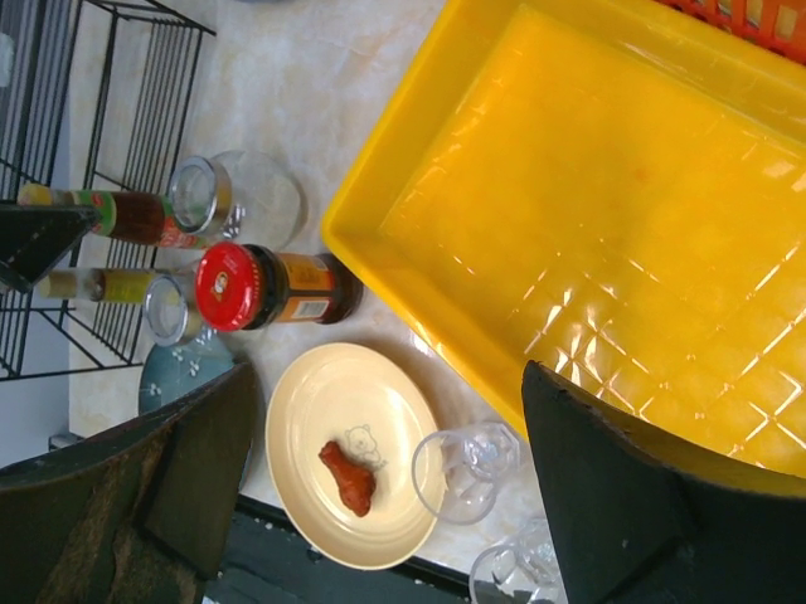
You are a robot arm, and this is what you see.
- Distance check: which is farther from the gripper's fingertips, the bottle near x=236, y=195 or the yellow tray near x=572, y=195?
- The bottle
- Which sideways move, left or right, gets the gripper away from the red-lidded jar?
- Right
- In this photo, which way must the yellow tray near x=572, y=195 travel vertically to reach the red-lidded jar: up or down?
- Down
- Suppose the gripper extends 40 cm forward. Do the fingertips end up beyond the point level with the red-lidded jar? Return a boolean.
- True
